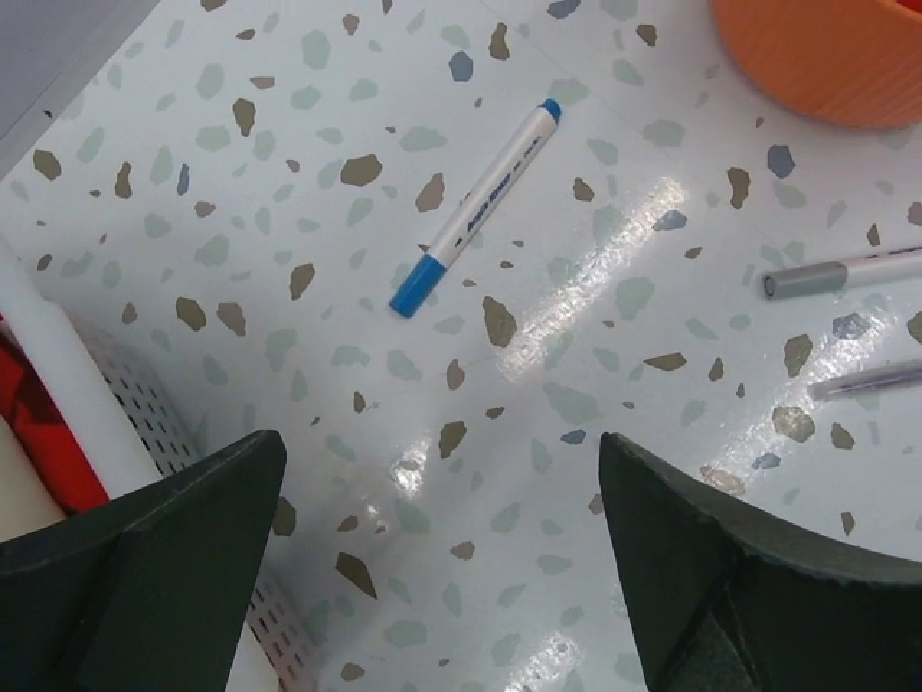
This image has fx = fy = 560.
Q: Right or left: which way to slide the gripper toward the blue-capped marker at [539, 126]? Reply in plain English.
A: For alignment with the blue-capped marker, the direction of travel is right.
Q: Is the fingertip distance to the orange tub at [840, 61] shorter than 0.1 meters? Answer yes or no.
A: no
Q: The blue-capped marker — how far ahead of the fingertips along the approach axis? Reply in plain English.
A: Moving straight along its axis, the tool tip reaches the level of the blue-capped marker after 0.171 meters.
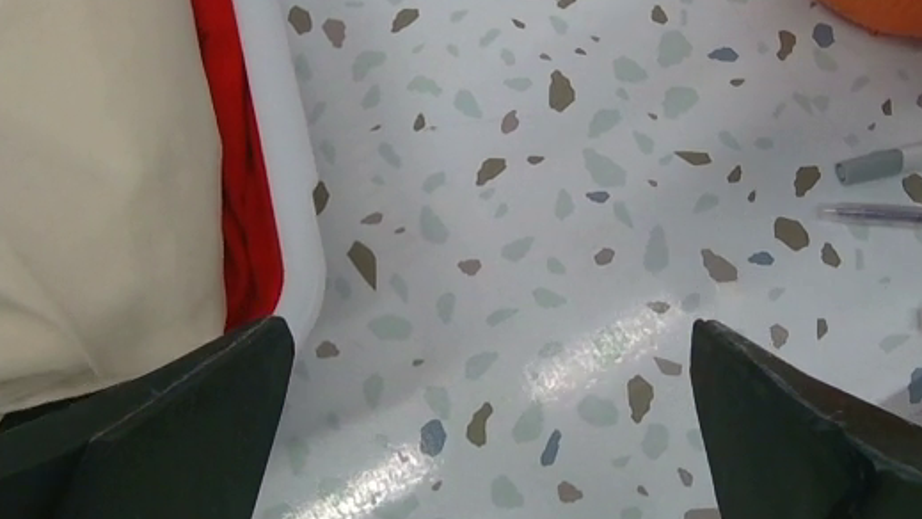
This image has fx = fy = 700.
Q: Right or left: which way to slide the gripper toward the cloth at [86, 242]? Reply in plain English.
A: For alignment with the cloth at [86, 242], the direction of travel is left.
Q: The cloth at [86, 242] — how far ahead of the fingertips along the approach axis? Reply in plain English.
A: Moving straight along its axis, the tool tip reaches the level of the cloth at [86, 242] after 0.059 meters.
